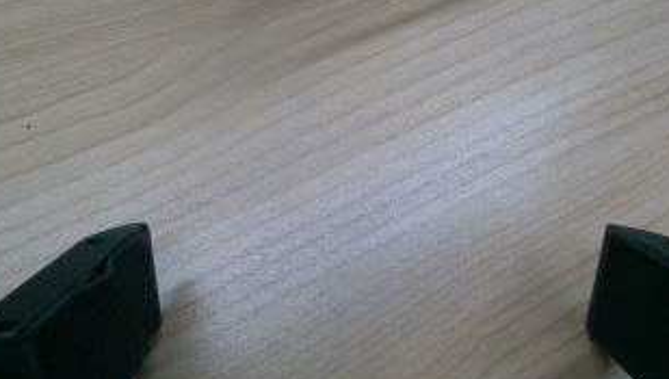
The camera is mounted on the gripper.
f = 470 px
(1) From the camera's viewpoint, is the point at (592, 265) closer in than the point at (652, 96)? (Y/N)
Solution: Y
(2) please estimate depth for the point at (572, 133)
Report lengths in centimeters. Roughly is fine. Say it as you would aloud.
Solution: twelve centimetres
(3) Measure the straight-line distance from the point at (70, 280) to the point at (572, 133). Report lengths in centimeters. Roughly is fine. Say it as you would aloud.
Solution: twelve centimetres
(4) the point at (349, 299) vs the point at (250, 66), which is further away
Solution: the point at (250, 66)
